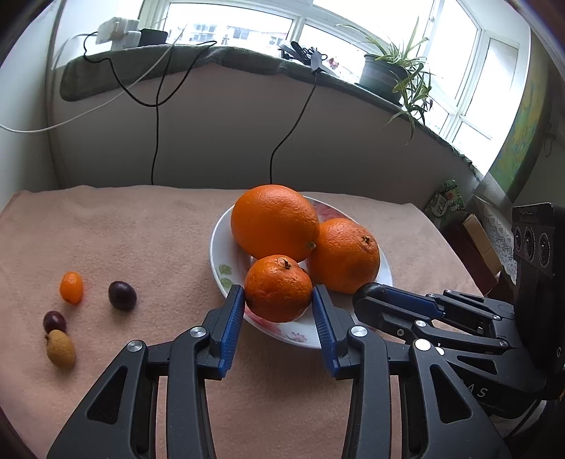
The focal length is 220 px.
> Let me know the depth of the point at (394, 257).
Close to 0.279 metres.
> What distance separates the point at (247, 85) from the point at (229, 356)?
They're about 0.382 metres apart.
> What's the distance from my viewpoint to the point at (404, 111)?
Maybe 0.337 metres.
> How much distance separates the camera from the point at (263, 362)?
I'd say 0.143 metres.
